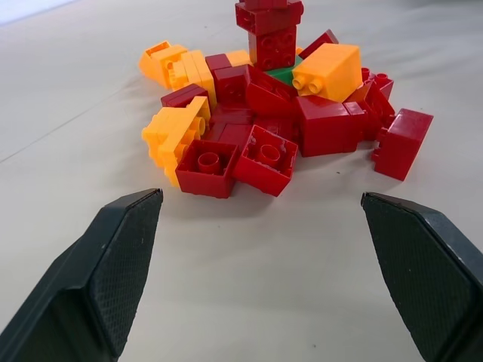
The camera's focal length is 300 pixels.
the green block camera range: 0.212 m
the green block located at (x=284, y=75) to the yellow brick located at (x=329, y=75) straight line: 0.042 m
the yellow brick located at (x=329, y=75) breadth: 0.046 m
